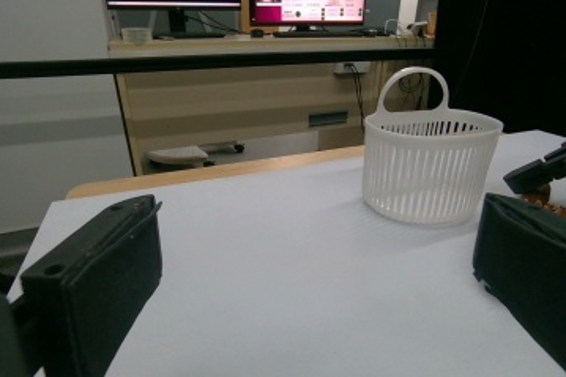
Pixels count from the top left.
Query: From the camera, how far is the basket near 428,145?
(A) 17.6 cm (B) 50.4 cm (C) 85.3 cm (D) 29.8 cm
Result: D
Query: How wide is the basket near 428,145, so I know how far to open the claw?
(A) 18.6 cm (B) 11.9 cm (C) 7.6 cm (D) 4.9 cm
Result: B
